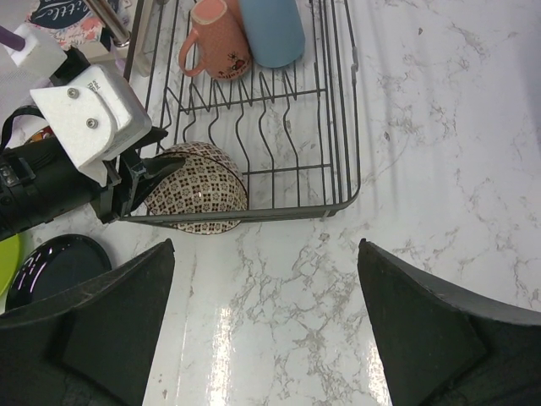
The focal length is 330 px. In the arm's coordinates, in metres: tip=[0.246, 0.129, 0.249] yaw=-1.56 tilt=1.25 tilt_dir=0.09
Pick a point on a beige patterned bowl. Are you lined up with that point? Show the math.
Beige patterned bowl: at (204, 186)
Going straight down, the gripper lands at: (313, 300)
Offset right in the image ≈ -0.109 m
Offset up in the image ≈ 0.118 m
Image right, in the arm's axes = (cos(yaw), sin(yaw)) = (cos(-1.56), sin(-1.56)) = (0.011, -1.000)
Image up, in the arm's axes = (-sin(yaw), cos(yaw)) = (1.000, 0.011)
Move = offset right × image right + offset up × image up = -0.109 × (0.011, -1.000) + 0.118 × (1.000, 0.011) = (0.117, 0.110) m
Target = tip + move = (0.246, 0.129) + (0.117, 0.110) = (0.363, 0.239) m
Distance to move = √(0.117² + 0.110²) = 0.161 m
Lined up (within 0.02 m)? 0.161 ≥ 0.02, so no
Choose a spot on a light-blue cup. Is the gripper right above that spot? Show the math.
Light-blue cup: at (273, 25)
Going straight down, the gripper lands at: (313, 300)
Offset right in the image ≈ -0.023 m
Offset up in the image ≈ 0.311 m
Image right, in the arm's axes = (cos(yaw), sin(yaw)) = (cos(-1.56), sin(-1.56)) = (0.011, -1.000)
Image up, in the arm's axes = (-sin(yaw), cos(yaw)) = (1.000, 0.011)
Move = offset right × image right + offset up × image up = -0.023 × (0.011, -1.000) + 0.311 × (1.000, 0.011) = (0.311, 0.026) m
Target = tip + move = (0.246, 0.129) + (0.311, 0.026) = (0.557, 0.155) m
Distance to move = √(0.311² + 0.026²) = 0.312 m
Lined up (within 0.02 m)? 0.312 ≥ 0.02, so no
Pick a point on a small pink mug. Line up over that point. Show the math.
Small pink mug: at (224, 51)
Going straight down, the gripper lands at: (313, 300)
Offset right in the image ≈ -0.091 m
Offset up in the image ≈ 0.302 m
Image right, in the arm's axes = (cos(yaw), sin(yaw)) = (cos(-1.56), sin(-1.56)) = (0.011, -1.000)
Image up, in the arm's axes = (-sin(yaw), cos(yaw)) = (1.000, 0.011)
Move = offset right × image right + offset up × image up = -0.091 × (0.011, -1.000) + 0.302 × (1.000, 0.011) = (0.301, 0.094) m
Target = tip + move = (0.246, 0.129) + (0.301, 0.094) = (0.547, 0.223) m
Distance to move = √(0.301² + 0.094²) = 0.315 m
Lined up before the move (within 0.02 m)? 0.315 ≥ 0.02, so no
